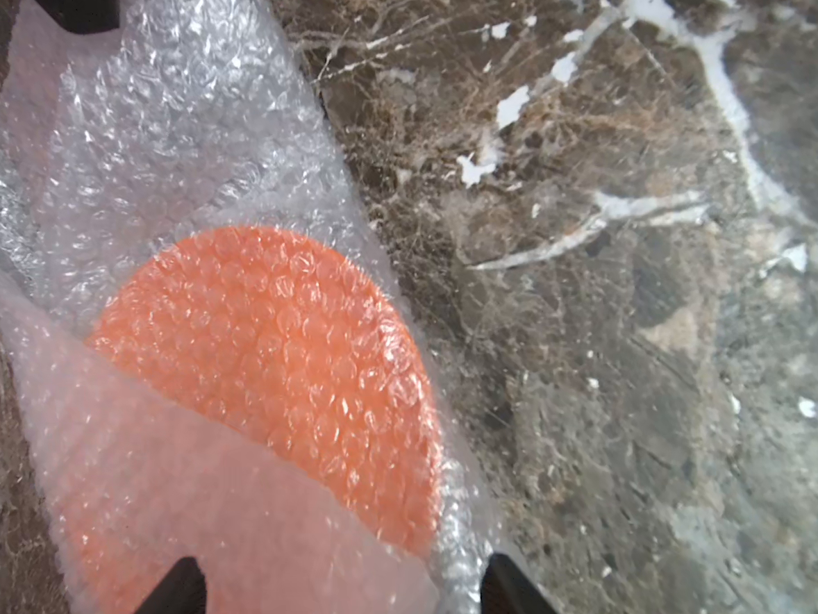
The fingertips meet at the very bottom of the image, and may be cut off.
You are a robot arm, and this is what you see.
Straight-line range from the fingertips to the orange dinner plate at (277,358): 0.08 metres.
